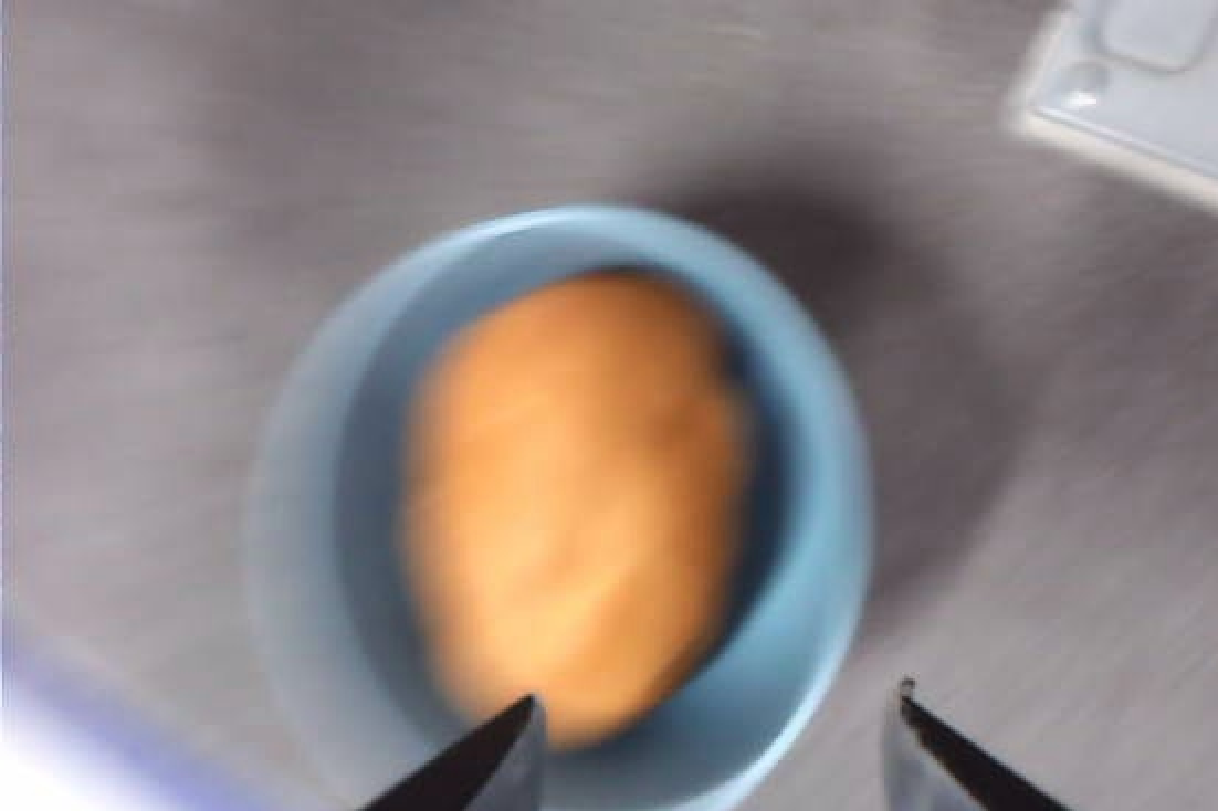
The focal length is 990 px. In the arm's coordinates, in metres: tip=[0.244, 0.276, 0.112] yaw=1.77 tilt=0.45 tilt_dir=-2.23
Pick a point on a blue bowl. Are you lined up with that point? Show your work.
Blue bowl: at (337, 628)
Where the gripper would land: (815, 653)
Error right in the picture ≈ -0.102 m
Error up in the picture ≈ 0.000 m
Picture right, in the arm's axes = (cos(yaw), sin(yaw)) = (cos(1.77), sin(1.77)) = (-0.198, 0.980)
Picture up, in the arm's axes = (-sin(yaw), cos(yaw)) = (-0.980, -0.198)
Move = error right · picture right + error up · picture up = -0.102 · (-0.198, 0.980) + 0.000 · (-0.980, -0.198) = (0.020, -0.100) m
Goal = tip + move = (0.244, 0.276) + (0.020, -0.100) = (0.264, 0.176) m
Length of the move = √(0.020² + (-0.100)²) = 0.102 m
Lined up (within 0.02 m)? 0.102 ≥ 0.02, so no
